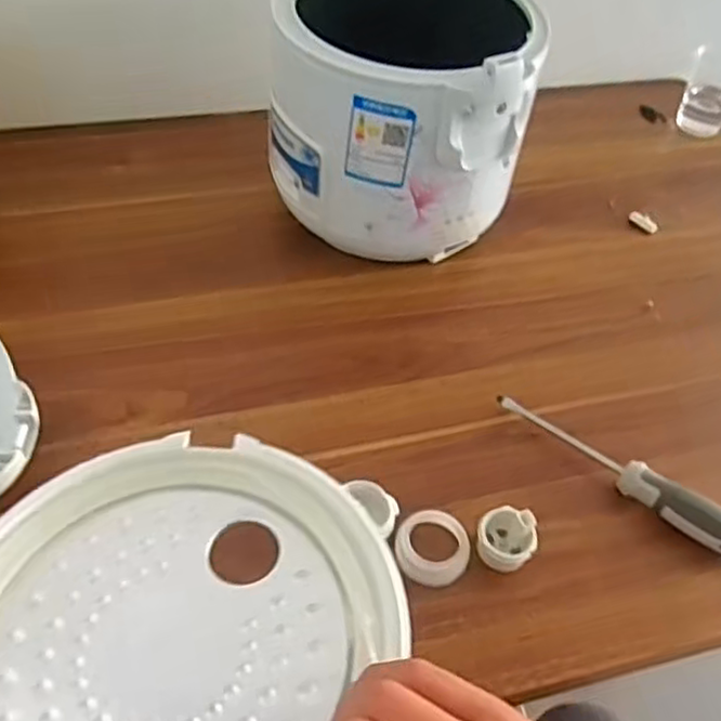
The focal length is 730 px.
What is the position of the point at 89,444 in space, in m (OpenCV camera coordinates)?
(-0.180, 0.056, 0.486)

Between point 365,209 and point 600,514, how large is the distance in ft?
0.920

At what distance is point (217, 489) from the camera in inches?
14.56

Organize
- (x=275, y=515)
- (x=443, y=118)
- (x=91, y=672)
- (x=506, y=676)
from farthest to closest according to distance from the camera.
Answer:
(x=443, y=118) → (x=506, y=676) → (x=275, y=515) → (x=91, y=672)

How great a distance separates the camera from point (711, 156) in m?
0.805

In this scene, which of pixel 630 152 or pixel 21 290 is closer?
pixel 21 290

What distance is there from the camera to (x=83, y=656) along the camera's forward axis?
1.033 ft

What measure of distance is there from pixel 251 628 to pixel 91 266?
0.394 meters

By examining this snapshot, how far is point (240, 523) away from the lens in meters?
0.360

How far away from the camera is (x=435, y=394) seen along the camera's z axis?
53.9cm

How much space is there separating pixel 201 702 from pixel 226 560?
65 millimetres

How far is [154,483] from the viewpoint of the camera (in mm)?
371

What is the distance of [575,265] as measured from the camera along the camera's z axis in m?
0.647

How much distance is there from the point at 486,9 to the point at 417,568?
0.485 m

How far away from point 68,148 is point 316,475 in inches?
19.92

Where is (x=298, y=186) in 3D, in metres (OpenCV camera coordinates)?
(-0.050, -0.139, 0.587)

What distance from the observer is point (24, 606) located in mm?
329

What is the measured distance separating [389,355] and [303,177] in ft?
0.507

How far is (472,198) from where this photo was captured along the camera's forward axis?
1.882 feet

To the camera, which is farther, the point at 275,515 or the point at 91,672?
the point at 275,515

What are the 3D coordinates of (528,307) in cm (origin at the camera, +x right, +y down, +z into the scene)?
(14.0, -4.4, 61.0)

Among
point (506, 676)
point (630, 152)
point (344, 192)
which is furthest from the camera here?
point (630, 152)

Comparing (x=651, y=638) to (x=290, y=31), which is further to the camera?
(x=290, y=31)
